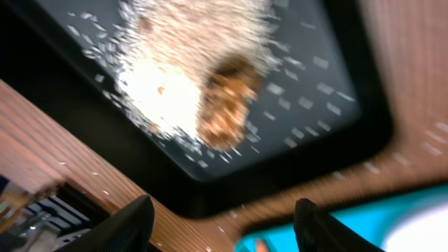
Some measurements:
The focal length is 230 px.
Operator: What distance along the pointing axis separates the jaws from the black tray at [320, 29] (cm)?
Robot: 9
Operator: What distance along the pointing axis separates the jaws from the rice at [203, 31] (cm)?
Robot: 9
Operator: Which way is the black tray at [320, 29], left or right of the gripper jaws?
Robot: right
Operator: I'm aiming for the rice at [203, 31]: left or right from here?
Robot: left
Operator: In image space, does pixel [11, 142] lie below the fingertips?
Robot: no
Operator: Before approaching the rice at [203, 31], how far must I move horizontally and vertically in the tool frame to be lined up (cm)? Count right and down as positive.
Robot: -1, -6
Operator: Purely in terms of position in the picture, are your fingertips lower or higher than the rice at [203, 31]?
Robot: lower
